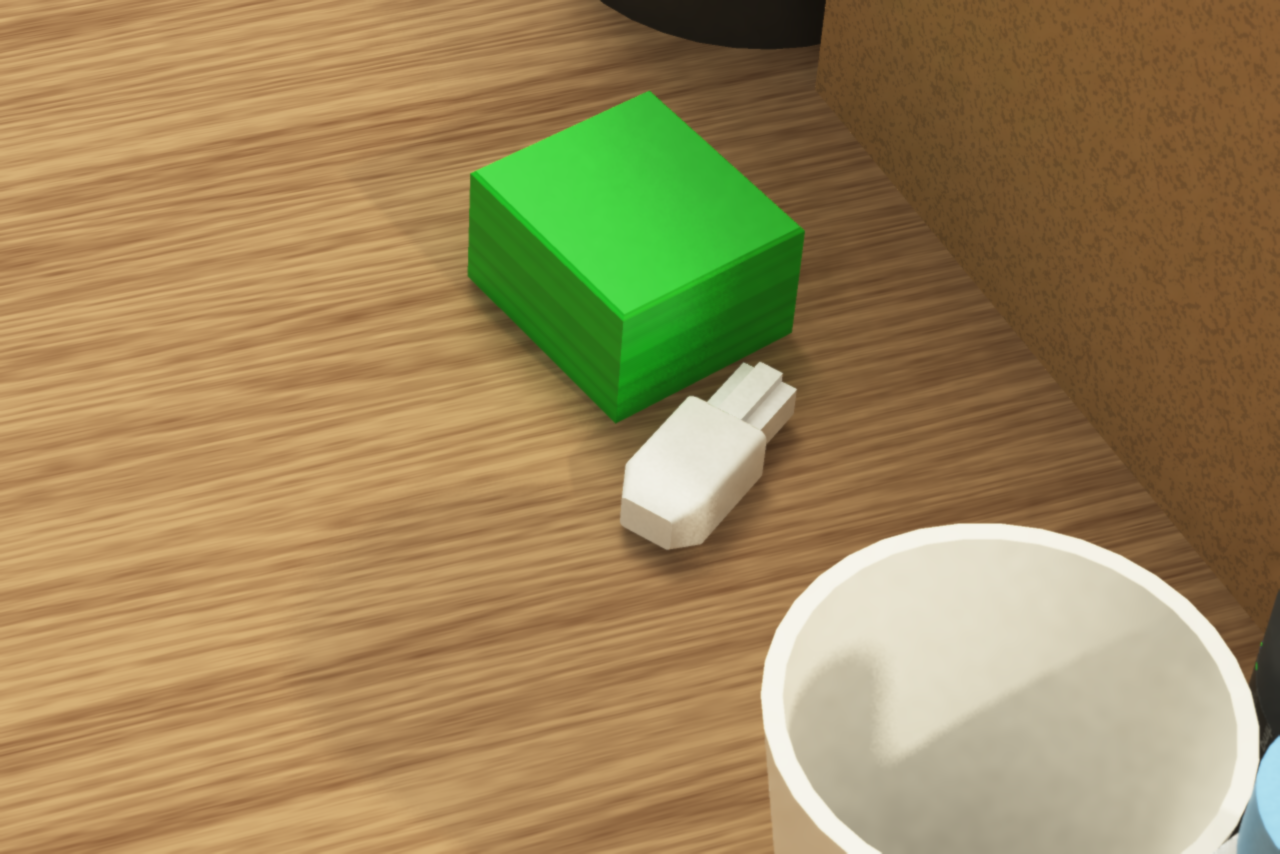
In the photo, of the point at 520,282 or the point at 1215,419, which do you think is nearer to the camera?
the point at 1215,419

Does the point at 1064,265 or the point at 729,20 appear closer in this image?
the point at 1064,265

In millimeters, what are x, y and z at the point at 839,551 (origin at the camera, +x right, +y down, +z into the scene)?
(36, 22, 586)

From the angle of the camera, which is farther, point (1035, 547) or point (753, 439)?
point (753, 439)

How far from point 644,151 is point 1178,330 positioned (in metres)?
0.11

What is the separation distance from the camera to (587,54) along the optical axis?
0.68 m

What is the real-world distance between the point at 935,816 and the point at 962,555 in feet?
0.18

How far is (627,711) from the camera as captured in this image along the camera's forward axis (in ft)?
1.83

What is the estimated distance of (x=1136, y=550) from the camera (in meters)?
0.59

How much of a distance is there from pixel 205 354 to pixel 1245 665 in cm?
20.0

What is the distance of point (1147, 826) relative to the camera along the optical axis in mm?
494

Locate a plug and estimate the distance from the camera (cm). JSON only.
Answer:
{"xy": [704, 458], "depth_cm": 58.3}

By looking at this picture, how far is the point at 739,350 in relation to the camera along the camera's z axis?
61.4cm

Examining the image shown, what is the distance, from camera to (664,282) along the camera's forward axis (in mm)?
590

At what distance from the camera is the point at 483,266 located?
62.0 centimetres

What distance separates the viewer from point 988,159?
615mm

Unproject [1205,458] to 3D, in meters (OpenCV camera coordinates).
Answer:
(0.100, 0.006, 0.578)

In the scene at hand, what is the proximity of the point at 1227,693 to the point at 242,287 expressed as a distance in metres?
0.23
